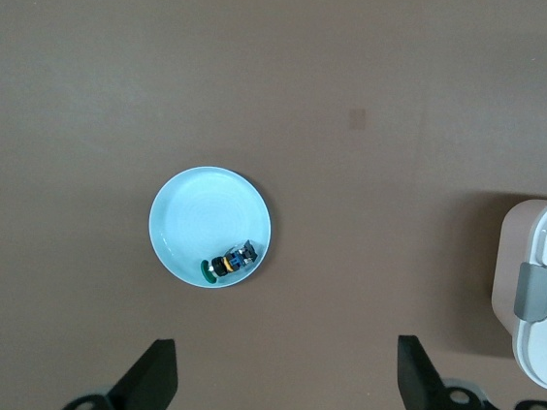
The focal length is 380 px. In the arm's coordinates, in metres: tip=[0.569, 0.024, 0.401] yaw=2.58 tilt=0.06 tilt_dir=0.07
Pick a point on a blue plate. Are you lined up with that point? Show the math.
Blue plate: at (208, 210)
Where the gripper would land: (319, 210)
Error right in the image ≈ -0.171 m
Error up in the image ≈ 0.002 m
Image right, in the arm's axes = (cos(yaw), sin(yaw)) = (cos(2.58), sin(2.58)) = (-0.846, 0.533)
Image up, in the arm's axes = (-sin(yaw), cos(yaw)) = (-0.533, -0.846)
Move = error right * image right + error up * image up = -0.171 * (-0.846, 0.533) + 0.002 * (-0.533, -0.846) = (0.144, -0.093) m
New position = tip + move = (0.569, 0.024) + (0.144, -0.093) = (0.713, -0.069) m
Length of the move = sqrt(0.144^2 + (-0.093)^2) = 0.171 m
Lined up (within 0.02 m)? 0.171 >= 0.02, so no
